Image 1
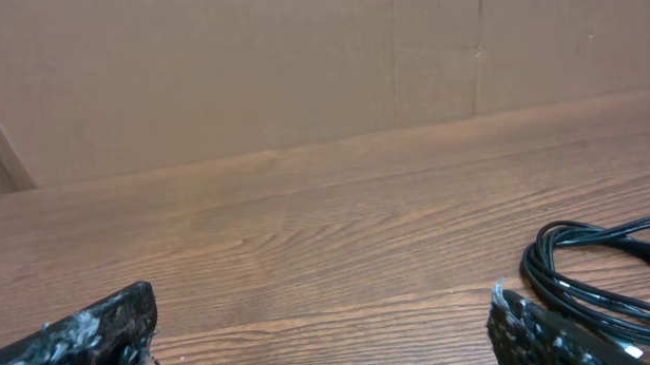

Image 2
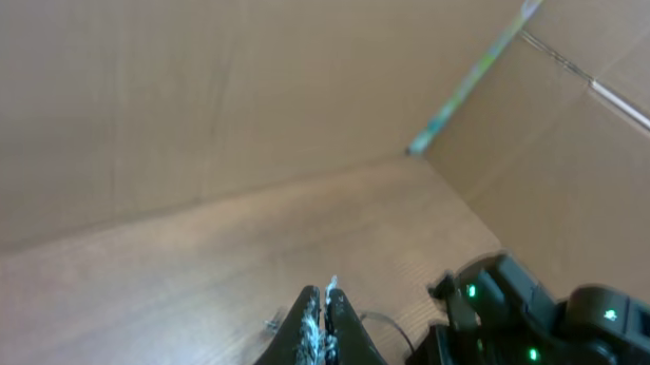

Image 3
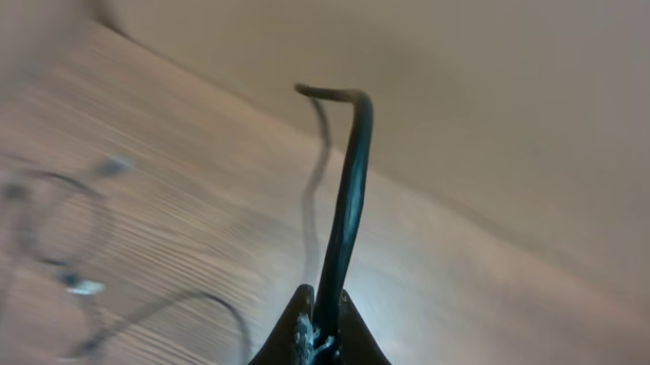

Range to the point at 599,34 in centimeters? 30.4
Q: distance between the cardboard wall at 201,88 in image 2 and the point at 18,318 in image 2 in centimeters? 38.8
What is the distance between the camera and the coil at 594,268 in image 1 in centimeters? 29.6
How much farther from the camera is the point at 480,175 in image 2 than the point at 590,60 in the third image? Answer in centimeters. 67.6
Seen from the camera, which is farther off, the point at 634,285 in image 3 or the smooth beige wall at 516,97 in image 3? point at 634,285 in image 3
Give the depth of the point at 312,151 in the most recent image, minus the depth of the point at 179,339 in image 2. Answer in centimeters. 9.5
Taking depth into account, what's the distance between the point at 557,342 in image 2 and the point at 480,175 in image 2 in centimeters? 74.4
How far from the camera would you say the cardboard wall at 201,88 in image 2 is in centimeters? 48.4
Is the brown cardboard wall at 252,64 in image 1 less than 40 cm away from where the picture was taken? nope
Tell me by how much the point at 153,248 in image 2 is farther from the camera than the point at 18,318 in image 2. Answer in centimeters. 13.2
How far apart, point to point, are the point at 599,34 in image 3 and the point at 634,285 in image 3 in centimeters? 50.9
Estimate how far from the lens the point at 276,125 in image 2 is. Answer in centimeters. 64.0
